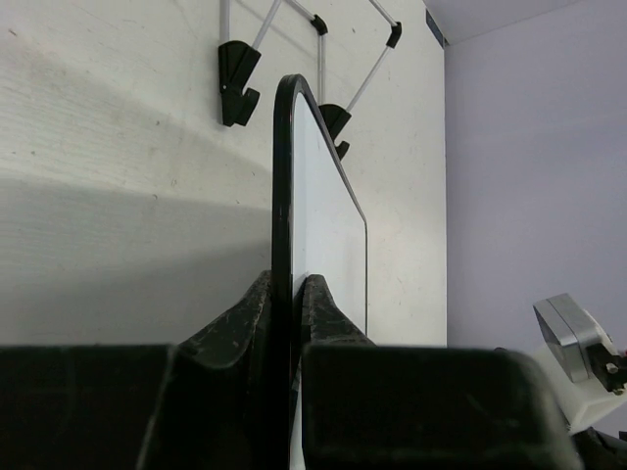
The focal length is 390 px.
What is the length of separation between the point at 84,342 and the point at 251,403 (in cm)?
21.9

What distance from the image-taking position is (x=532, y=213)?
0.76 m

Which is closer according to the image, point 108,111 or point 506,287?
point 108,111

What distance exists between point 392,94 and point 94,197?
50.9 cm

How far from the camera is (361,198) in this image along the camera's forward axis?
1.732 ft

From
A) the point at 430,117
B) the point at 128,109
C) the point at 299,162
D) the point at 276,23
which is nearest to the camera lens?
the point at 299,162

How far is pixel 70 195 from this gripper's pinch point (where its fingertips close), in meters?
0.17

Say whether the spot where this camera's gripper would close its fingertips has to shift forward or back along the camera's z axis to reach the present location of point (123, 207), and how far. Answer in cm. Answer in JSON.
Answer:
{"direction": "forward", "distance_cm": 11.4}

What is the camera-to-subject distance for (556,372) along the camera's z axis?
0.25 m

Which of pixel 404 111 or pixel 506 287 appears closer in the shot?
pixel 404 111

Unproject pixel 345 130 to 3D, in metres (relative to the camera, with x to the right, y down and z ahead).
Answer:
(0.051, -0.140, 0.499)

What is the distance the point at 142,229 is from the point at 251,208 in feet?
0.36

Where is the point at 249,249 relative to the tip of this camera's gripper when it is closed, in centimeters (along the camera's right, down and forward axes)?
(-4.7, -0.7, 20.6)

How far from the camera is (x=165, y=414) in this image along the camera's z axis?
3.8 cm

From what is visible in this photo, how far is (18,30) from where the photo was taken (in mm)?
218

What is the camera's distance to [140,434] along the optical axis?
0.03 m

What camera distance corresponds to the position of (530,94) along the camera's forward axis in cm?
78.4

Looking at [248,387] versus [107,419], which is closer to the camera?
[107,419]

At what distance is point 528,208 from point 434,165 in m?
0.20

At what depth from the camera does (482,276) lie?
31.40 inches

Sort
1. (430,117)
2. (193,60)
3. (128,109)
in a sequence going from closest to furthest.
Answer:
1. (128,109)
2. (193,60)
3. (430,117)

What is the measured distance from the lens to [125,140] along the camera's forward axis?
267 millimetres

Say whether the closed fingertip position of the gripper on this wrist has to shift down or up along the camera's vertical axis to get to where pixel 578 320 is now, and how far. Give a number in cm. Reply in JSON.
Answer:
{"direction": "down", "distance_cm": 3.4}

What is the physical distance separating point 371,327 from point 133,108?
15.82 inches

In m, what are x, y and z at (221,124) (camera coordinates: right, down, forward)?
(-0.074, -0.100, 0.336)

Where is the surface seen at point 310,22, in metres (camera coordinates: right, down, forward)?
(0.004, -0.253, 0.446)

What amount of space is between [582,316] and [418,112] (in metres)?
0.56
